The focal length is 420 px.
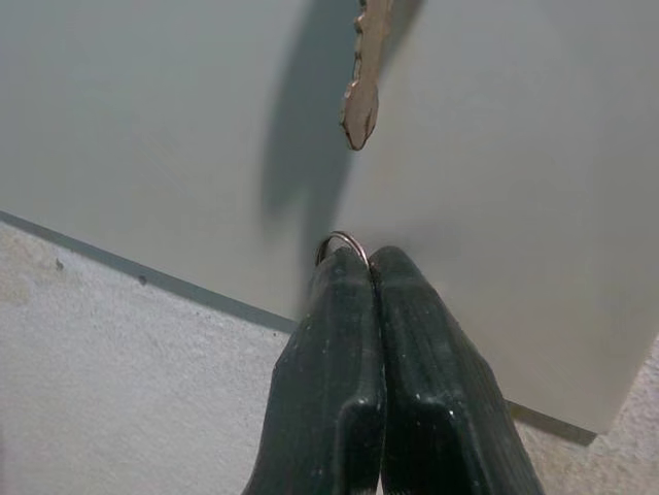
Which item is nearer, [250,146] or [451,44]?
[451,44]

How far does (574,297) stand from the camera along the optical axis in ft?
0.306

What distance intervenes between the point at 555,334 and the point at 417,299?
1.83 inches

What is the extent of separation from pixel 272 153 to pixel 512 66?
0.197ft

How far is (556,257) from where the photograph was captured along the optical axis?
0.304ft

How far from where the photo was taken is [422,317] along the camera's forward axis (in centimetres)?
6.8

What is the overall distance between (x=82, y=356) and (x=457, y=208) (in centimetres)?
16.5

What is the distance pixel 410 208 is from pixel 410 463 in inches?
2.31

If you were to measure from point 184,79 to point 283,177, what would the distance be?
38 millimetres

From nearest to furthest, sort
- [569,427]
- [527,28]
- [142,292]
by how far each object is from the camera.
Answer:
[527,28], [569,427], [142,292]

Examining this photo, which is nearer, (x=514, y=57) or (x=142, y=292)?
(x=514, y=57)

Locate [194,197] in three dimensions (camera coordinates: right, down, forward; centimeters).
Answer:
(-4.1, -1.3, 12.6)

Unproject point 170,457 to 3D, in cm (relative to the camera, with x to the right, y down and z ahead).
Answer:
(-6.6, 9.0, 17.4)

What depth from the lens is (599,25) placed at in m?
0.079

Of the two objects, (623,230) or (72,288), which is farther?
(72,288)

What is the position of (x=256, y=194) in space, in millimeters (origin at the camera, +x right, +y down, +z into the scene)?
(-20, -13, 117)

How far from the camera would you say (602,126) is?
84 mm

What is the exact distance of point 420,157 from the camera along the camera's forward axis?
0.317 feet

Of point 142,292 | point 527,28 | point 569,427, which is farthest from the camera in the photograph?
point 142,292

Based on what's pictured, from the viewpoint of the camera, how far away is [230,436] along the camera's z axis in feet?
0.498

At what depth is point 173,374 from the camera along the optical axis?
0.152m

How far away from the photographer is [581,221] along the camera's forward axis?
89 mm

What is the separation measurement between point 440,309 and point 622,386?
59 mm
